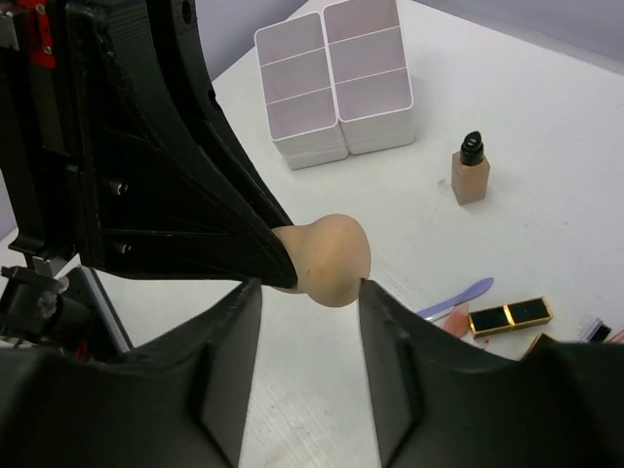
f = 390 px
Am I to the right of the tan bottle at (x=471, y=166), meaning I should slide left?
No

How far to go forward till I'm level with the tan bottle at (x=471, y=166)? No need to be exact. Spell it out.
Twenty-four centimetres

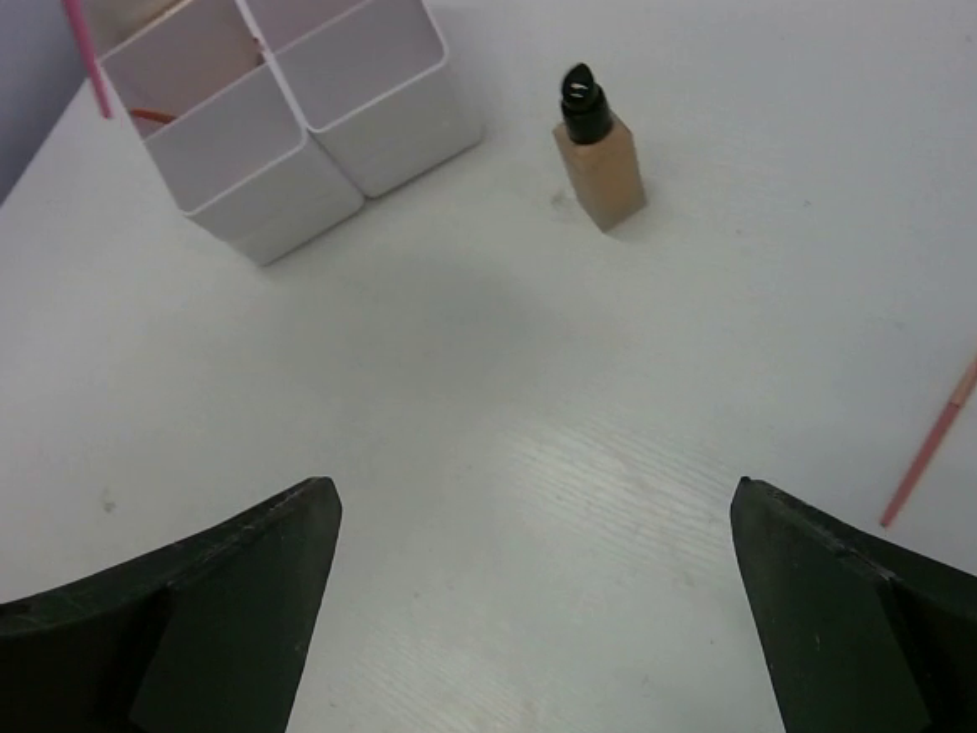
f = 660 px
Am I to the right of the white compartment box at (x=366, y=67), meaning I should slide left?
Yes

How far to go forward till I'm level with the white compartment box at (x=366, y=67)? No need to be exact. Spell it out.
Thirty-four centimetres

